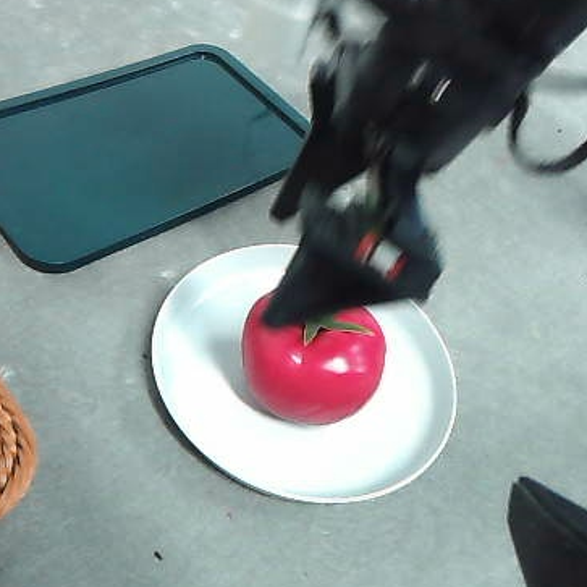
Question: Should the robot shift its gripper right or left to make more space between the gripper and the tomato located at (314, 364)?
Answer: left

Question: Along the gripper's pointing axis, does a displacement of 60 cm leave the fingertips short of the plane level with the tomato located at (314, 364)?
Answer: no

